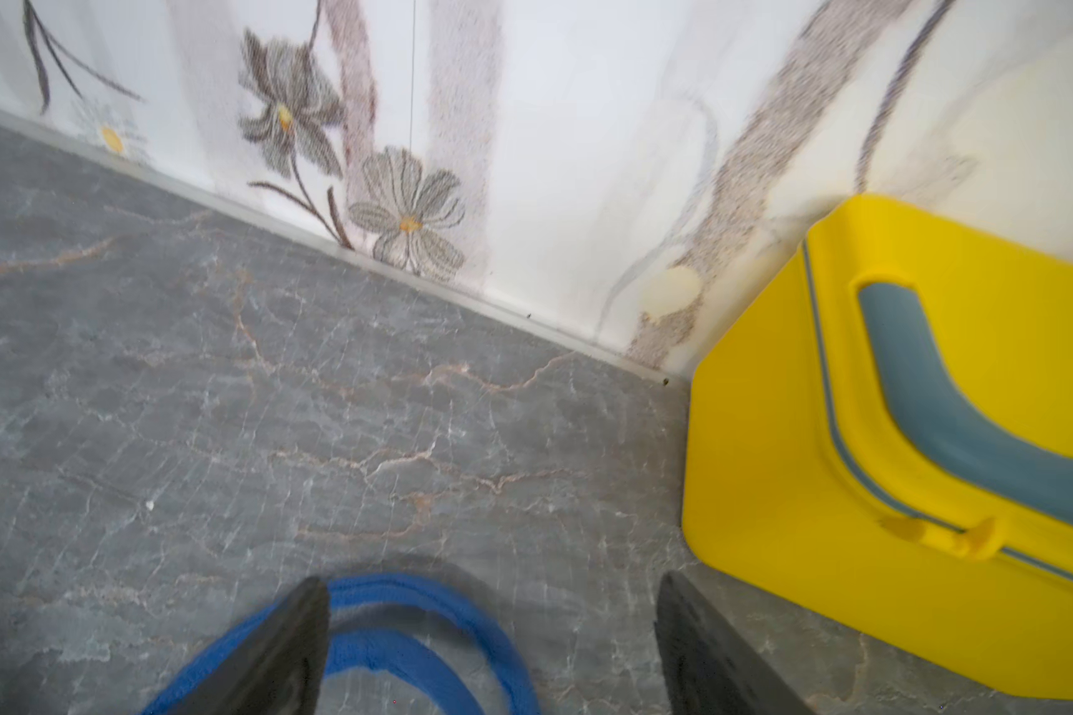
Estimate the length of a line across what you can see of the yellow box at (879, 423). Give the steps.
True size ≈ 22.4 cm
Edge pixels: (879, 197), (879, 637)
Size in the image = 637 − 197 = 440 px
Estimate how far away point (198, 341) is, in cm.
28.3
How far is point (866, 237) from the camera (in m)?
0.192
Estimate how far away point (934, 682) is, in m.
0.240
